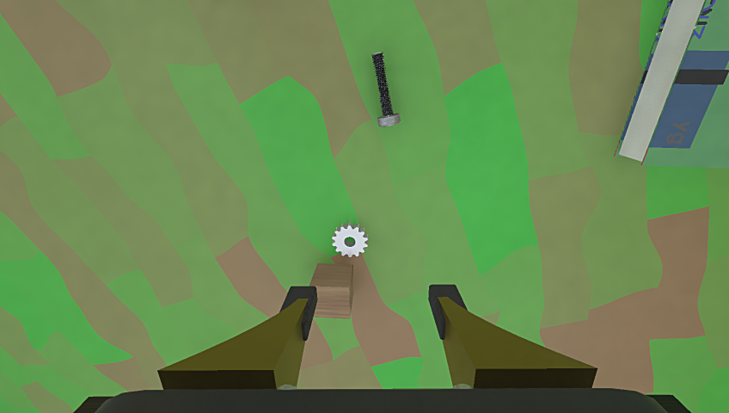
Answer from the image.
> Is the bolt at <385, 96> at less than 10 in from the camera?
yes
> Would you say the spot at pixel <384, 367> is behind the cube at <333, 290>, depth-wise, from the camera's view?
yes
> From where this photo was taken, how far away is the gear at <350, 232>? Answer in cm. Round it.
23 cm
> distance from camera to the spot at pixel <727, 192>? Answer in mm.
211 mm
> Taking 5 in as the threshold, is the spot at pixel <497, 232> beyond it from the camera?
yes
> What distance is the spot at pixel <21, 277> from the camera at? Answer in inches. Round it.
11 in
